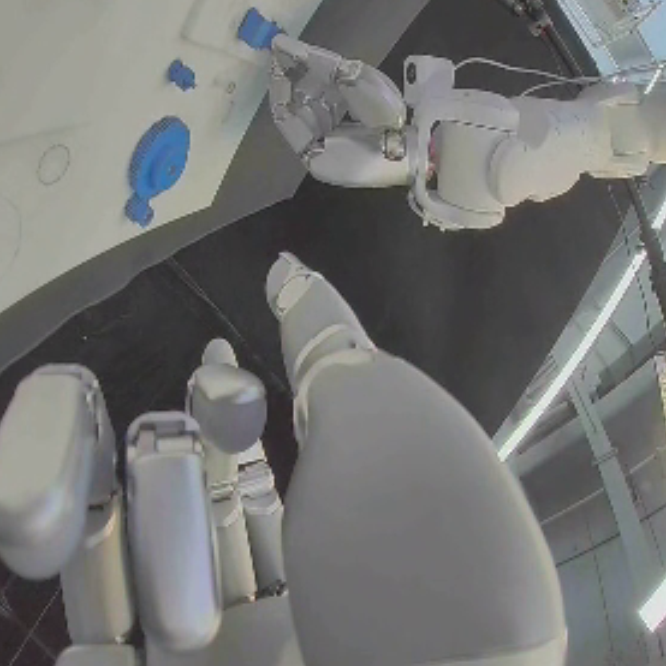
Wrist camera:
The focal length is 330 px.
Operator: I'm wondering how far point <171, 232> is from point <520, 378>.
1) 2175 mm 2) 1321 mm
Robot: 2)
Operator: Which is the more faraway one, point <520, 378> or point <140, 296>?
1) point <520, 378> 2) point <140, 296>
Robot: 1)
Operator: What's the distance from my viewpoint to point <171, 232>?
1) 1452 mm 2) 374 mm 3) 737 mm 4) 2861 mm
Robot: 2)
